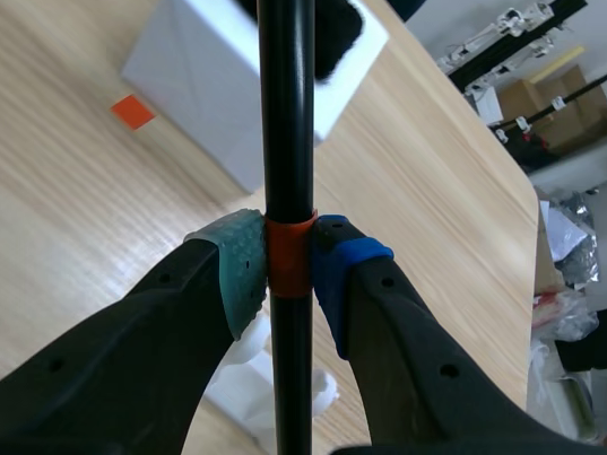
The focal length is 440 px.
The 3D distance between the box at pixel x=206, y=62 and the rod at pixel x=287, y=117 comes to 15.9 cm.
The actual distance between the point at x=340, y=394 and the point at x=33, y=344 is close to 18.2 cm.
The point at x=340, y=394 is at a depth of 29.6 cm.
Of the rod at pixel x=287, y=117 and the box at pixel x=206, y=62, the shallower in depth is the rod.
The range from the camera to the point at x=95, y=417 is 6.4 cm.
